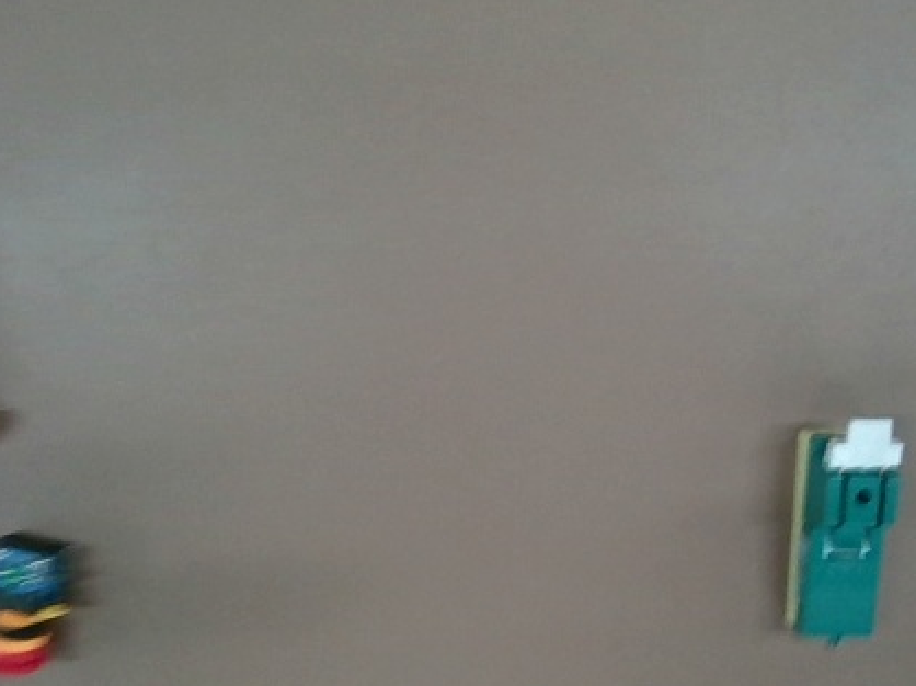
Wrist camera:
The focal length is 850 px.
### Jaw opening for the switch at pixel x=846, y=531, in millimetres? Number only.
52

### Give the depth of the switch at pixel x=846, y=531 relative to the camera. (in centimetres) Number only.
46.9

